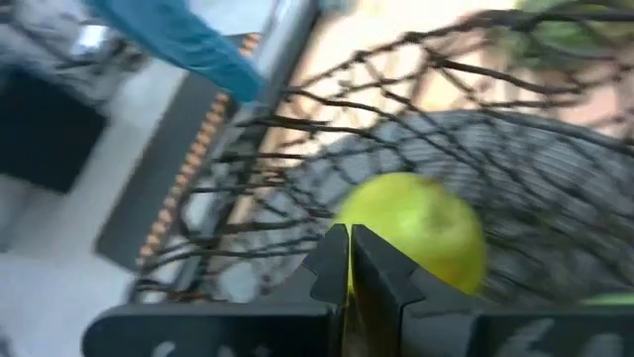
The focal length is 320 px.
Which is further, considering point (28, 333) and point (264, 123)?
point (28, 333)

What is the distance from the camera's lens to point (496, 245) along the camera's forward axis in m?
0.194

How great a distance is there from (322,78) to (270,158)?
9.4 centimetres

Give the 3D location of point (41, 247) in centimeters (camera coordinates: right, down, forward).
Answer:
(-160.0, 37.8, 182.0)

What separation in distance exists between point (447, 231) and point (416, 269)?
0.245ft

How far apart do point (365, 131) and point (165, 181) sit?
1.547 meters

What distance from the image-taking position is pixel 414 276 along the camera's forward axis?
6.8 cm

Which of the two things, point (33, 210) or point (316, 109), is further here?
point (33, 210)

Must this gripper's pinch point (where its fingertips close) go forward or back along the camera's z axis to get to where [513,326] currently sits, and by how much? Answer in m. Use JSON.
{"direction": "back", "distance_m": 0.075}

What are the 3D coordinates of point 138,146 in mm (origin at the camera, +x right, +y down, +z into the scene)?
(-1033, -201, 1813)

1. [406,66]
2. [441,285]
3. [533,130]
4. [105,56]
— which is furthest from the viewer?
[105,56]

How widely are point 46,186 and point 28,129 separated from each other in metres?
0.322

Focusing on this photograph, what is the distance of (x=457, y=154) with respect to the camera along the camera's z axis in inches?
8.90

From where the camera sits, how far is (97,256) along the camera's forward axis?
5.208ft

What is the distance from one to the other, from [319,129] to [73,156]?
84.90 inches

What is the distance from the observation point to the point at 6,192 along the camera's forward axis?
88.48 inches

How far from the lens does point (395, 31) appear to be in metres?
0.300

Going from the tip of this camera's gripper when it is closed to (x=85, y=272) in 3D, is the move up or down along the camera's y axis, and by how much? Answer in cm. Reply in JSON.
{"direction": "down", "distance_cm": 43.1}

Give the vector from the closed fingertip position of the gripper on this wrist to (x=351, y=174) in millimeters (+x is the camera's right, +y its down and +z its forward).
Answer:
(15, -25, 147)

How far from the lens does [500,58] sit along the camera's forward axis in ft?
0.799

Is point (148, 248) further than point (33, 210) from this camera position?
No

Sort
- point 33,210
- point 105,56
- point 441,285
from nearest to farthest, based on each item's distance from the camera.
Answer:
1. point 441,285
2. point 33,210
3. point 105,56

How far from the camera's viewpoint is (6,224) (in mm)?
2080

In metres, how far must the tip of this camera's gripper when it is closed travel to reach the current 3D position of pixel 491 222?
0.132

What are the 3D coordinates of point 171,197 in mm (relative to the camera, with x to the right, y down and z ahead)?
(-704, 77, 1520)

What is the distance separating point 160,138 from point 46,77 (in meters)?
0.749

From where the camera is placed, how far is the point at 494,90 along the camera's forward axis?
0.235 m
